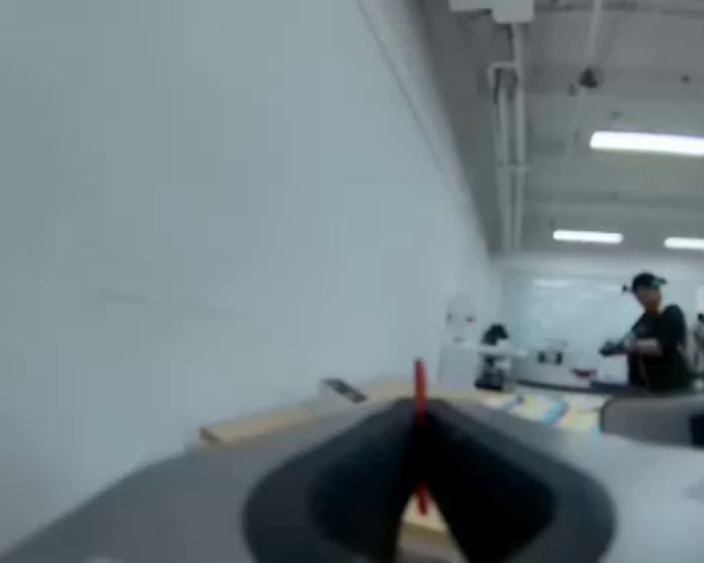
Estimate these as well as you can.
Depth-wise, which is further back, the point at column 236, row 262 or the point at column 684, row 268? the point at column 684, row 268
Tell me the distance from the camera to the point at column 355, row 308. 1171 millimetres
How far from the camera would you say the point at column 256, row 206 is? 719 millimetres
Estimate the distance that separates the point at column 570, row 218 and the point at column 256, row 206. 5642 millimetres
